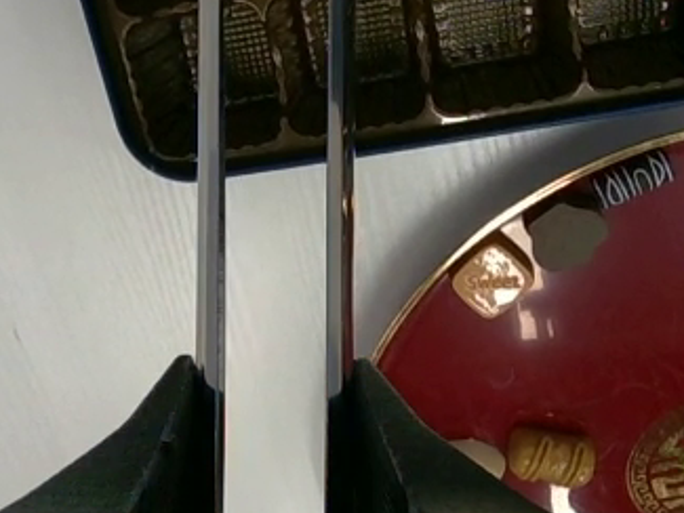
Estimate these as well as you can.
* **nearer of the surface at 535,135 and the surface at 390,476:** surface at 390,476
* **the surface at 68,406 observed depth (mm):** 356
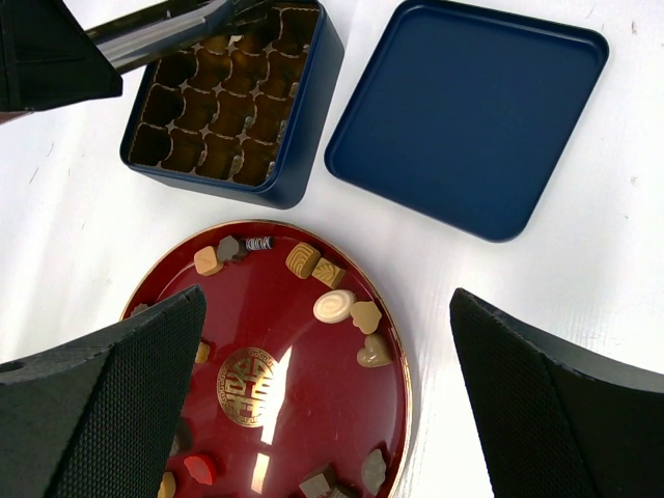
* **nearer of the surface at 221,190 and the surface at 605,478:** surface at 605,478
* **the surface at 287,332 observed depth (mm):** 364
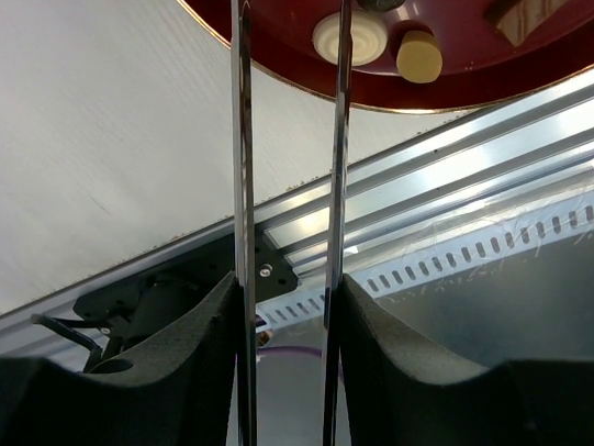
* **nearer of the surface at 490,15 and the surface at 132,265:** surface at 490,15
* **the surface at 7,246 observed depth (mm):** 348
